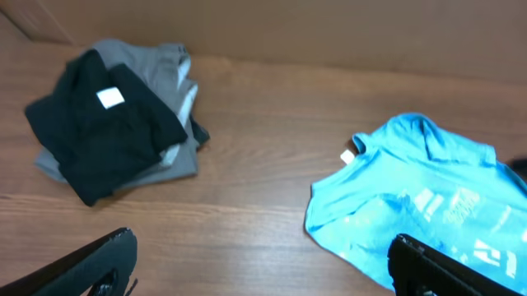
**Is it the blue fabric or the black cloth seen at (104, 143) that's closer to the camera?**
the black cloth

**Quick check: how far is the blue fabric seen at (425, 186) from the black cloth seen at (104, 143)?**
approx. 0.627 m

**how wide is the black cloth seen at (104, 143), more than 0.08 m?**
yes

